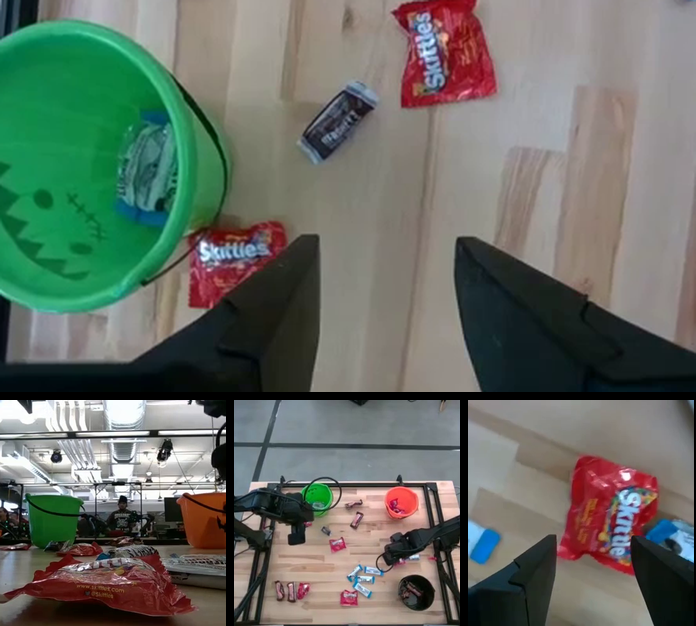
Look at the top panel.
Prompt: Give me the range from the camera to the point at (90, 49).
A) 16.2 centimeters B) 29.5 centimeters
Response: B)

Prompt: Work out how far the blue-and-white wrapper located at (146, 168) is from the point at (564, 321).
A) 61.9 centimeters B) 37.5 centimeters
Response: B)

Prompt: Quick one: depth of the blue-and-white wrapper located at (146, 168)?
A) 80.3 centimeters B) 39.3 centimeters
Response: B)

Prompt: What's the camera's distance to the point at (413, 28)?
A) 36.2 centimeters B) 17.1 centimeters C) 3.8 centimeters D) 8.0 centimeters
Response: A)

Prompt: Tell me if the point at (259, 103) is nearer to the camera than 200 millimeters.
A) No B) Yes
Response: A)

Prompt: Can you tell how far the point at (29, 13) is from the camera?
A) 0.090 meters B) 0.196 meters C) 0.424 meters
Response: C)

